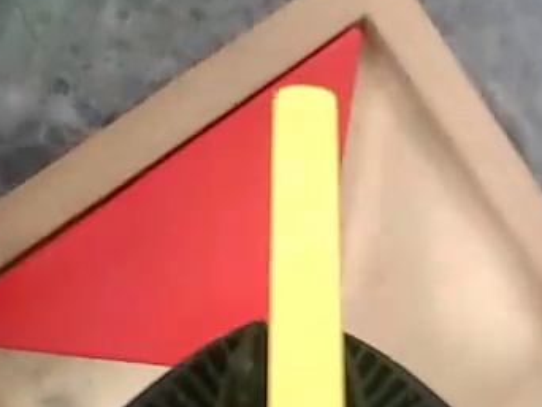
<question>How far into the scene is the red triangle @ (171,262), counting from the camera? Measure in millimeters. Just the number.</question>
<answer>134</answer>
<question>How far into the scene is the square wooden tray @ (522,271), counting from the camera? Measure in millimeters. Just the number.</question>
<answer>144</answer>
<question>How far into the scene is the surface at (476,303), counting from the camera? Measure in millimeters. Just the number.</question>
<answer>144</answer>
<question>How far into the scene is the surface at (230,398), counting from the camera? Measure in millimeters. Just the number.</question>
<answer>105</answer>
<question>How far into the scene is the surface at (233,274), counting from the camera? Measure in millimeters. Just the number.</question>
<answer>134</answer>
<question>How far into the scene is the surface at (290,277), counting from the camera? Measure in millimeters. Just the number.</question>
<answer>98</answer>
